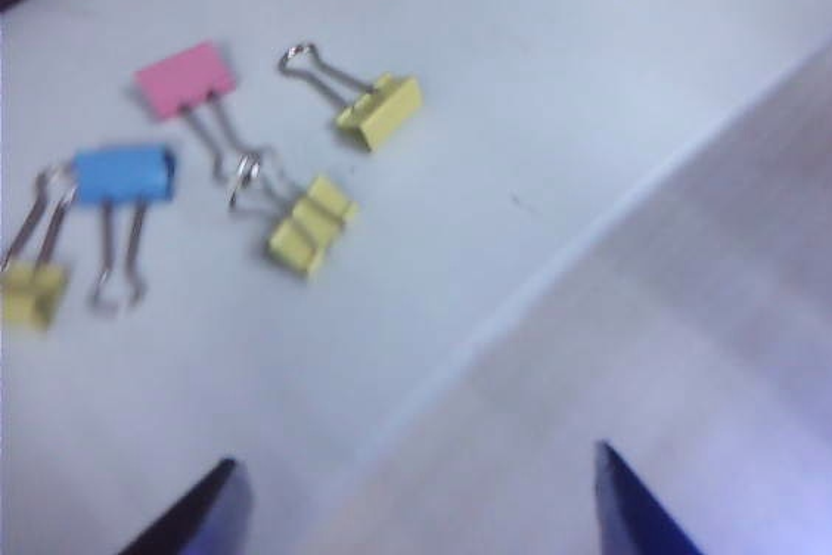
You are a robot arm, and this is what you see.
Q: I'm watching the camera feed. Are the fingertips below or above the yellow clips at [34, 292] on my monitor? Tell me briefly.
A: The fingertips appear below the yellow clips at [34, 292] in the photo.
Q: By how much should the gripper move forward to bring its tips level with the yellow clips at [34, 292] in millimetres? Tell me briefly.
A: That'd be 81 millimeters.
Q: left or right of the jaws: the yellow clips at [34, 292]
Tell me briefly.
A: Left, as far as I can tell.
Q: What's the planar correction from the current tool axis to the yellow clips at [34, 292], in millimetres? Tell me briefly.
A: Shift 113 millimeters left and 30 millimeters down.
